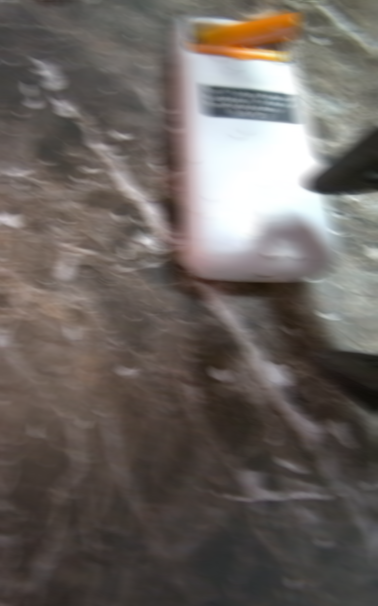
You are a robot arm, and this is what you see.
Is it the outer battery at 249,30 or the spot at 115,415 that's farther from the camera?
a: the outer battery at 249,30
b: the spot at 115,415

a

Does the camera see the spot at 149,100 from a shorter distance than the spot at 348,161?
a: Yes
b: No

b

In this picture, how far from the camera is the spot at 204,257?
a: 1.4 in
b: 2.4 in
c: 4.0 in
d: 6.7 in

c

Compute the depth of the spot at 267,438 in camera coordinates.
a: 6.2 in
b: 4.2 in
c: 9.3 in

b

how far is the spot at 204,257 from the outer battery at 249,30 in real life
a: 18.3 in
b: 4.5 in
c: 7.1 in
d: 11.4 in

b

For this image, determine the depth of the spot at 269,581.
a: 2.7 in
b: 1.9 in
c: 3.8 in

c

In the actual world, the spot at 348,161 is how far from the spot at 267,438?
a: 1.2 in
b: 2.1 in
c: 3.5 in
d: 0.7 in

c

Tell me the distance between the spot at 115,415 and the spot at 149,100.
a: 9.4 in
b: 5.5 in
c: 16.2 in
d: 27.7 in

b

